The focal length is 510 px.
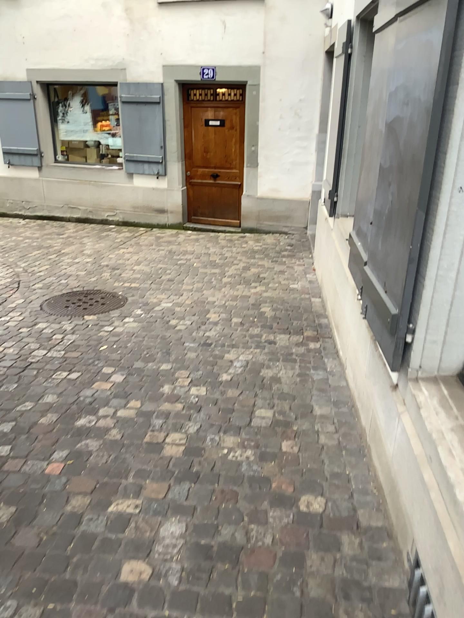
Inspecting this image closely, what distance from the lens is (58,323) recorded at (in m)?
4.03

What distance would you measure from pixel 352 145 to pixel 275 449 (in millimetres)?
2657

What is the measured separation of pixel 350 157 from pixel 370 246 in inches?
84.8

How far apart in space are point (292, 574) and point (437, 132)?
4.85ft

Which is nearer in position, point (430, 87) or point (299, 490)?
point (430, 87)

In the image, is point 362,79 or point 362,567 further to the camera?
point 362,79

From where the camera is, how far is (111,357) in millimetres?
3432

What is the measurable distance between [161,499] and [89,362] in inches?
59.5

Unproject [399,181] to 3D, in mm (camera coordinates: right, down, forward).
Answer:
(633, -457, 1938)

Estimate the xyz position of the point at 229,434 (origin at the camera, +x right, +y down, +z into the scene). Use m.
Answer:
(-0.01, 0.64, 2.50)

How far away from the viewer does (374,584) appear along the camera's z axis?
1.64 meters

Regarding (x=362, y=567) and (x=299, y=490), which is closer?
(x=362, y=567)

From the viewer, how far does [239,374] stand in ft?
10.4

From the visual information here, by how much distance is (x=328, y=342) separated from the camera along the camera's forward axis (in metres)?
3.58

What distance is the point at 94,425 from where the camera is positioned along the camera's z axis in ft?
8.54

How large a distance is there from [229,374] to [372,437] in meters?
1.13

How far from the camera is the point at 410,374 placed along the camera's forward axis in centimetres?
184

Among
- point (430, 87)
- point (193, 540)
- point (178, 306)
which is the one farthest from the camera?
point (178, 306)

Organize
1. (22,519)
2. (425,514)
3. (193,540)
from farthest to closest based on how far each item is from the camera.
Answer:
(22,519) > (193,540) > (425,514)

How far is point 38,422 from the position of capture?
104 inches

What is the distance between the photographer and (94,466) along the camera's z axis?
2.28m

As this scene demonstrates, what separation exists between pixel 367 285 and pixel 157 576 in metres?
1.46

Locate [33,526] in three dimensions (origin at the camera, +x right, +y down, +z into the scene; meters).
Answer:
(-0.74, 0.84, 1.93)
